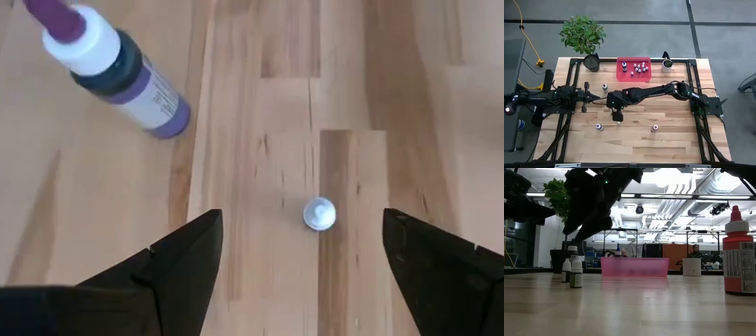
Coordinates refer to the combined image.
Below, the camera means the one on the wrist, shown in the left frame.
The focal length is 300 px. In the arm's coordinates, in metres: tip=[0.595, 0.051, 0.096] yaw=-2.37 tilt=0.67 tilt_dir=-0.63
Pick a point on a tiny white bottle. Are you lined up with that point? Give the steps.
Tiny white bottle: pixel (319, 214)
Where the gripper would land if it went straight down: (313, 238)
Offset right in the image ≈ 0.005 m
Offset up in the image ≈ 0.009 m
Image right, in the arm's axes = (cos(yaw), sin(yaw)) = (cos(-2.37), sin(-2.37)) = (-0.717, -0.697)
Image up, in the arm's axes = (-sin(yaw), cos(yaw)) = (0.697, -0.717)
Move = offset right * image right + offset up * image up = 0.005 * (-0.717, -0.697) + 0.009 * (0.697, -0.717) = (0.003, -0.010) m
Goal = tip + move = (0.595, 0.051) + (0.003, -0.010) = (0.598, 0.041) m
Length of the move = sqrt(0.003^2 + (-0.010)^2) = 0.010 m
Lined up (within 0.02 m)? 0.010 < 0.02, so yes
